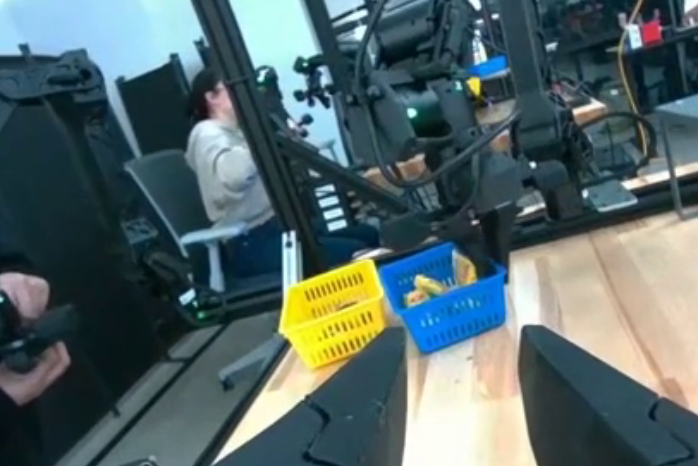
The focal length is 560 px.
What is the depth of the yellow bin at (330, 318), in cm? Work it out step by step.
True size: about 10.9 cm
Opposite edges: (283, 334), (384, 297)
Size in pixels = sqrt((384 - 283)^2 + (334 - 297)^2) = 108 px
Depth = focal length * true size / size in pixels = 560 * 10.9 / 108 = 56.5 cm
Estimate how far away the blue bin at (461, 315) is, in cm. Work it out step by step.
True size: about 10.7 cm
Opposite edges: (398, 312), (504, 272)
Size in pixels = sqrt((504 - 398)^2 + (312 - 272)^2) = 113 px
Depth = focal length * true size / size in pixels = 560 * 10.7 / 113 = 53.0 cm
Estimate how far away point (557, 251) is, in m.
0.697
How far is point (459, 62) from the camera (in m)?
0.517
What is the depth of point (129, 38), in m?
3.350
